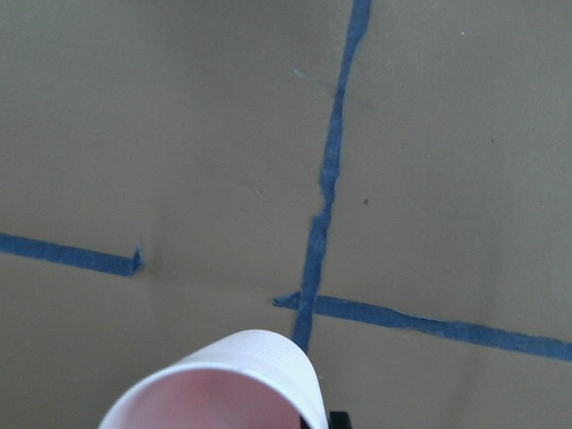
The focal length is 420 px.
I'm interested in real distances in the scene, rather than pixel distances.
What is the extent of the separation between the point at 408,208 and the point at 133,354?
0.164 metres

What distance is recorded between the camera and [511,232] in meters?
0.218

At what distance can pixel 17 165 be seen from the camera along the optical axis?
0.728 feet

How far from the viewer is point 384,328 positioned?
0.217m

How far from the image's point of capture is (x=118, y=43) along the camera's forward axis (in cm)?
22.4

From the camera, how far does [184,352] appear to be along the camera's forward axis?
21.8 centimetres

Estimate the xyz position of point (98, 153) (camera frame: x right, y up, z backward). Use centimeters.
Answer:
(-10.0, 3.2, -22.2)

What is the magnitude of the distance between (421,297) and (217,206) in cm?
11.7

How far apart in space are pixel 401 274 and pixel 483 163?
73 mm

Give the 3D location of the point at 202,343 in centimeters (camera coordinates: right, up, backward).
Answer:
(-4.4, -6.8, -21.8)

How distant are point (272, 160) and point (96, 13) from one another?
125mm

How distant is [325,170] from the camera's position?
22.0cm

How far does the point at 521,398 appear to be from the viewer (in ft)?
0.707

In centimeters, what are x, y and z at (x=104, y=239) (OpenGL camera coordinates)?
(-9.6, -1.3, -22.0)

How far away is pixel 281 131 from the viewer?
221 millimetres

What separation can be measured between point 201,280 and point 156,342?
0.040m

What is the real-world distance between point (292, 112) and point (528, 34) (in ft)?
0.438

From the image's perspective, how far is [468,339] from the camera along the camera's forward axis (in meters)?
0.217
